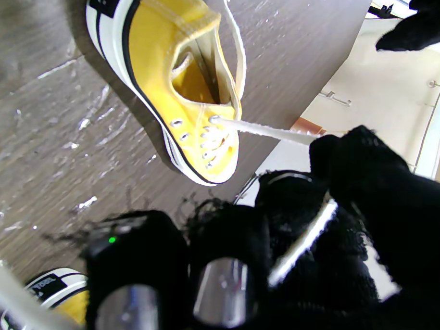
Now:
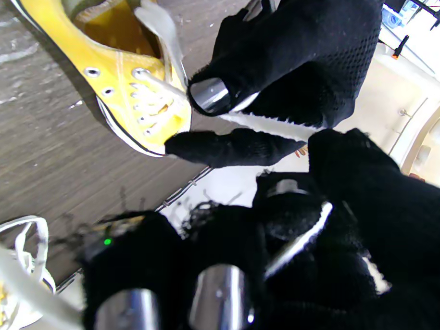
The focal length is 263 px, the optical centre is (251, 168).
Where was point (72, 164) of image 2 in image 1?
[151, 206]
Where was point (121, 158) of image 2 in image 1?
[184, 191]
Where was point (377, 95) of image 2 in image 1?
[402, 72]
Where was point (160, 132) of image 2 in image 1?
[219, 163]
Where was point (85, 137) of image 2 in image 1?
[158, 182]
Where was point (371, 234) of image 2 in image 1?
on the gripper
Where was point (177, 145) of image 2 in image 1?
moved
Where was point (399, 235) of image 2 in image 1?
on the gripper
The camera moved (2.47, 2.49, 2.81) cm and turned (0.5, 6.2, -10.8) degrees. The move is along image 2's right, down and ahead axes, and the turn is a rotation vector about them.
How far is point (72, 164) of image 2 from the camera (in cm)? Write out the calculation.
Match in image 1: (151, 206)
Lens distortion: small
Corrected for the turn = (151, 206) rotated by (-0.5, -6.2, 10.8) degrees = (111, 187)
Parallax in x = 111 − 72 = 39 px
Pixels from centre = 111 − 251 = -140 px
Depth = (focal length × move right − pixels from centre × move ahead) ÷ parallax = (263 × 2.47 − (-140) × 2.81) ÷ 39 = (649.61 − (-393.4)) ÷ 39 = 1043.01 ÷ 39 = 26.7 cm
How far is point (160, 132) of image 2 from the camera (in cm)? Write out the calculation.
Match in image 1: (219, 163)
Lens distortion: small
Corrected for the turn = (219, 163) rotated by (-0.5, -6.2, 10.8) degrees = (191, 156)
Parallax in x = 191 − 160 = 31 px
Pixels from centre = 191 − 251 = -60 px
Depth = (focal length × move right − pixels from centre × move ahead) ÷ parallax = (263 × 2.47 − (-60) × 2.81) ÷ 31 = (649.61 − (-168.6)) ÷ 31 = 818.21 ÷ 31 = 26.4 cm
